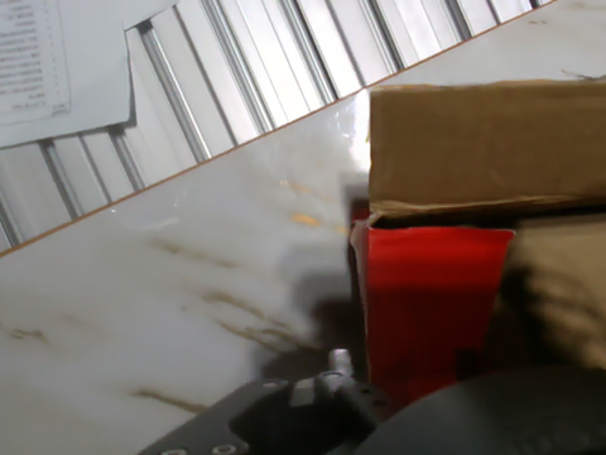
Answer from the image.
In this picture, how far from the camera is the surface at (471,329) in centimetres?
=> 23.8
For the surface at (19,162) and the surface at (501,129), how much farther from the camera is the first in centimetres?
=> 18.8
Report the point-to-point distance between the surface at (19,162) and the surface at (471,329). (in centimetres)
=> 30.0
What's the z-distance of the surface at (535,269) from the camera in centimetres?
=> 35.1
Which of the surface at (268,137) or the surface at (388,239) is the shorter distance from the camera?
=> surface at (388,239)
